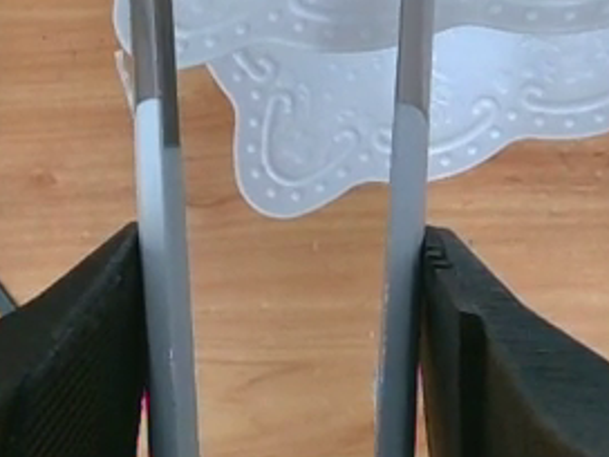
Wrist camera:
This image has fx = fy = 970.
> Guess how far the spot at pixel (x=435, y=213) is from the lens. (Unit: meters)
Roughly 0.346 m
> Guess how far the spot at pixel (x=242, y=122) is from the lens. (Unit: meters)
Roughly 0.330 m
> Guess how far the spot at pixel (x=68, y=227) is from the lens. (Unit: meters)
Roughly 0.363 m
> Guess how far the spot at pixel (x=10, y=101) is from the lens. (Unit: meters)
Roughly 0.360 m
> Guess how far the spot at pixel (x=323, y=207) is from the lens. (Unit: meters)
Roughly 0.351 m
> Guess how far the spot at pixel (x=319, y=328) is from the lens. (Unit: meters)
Roughly 0.356 m
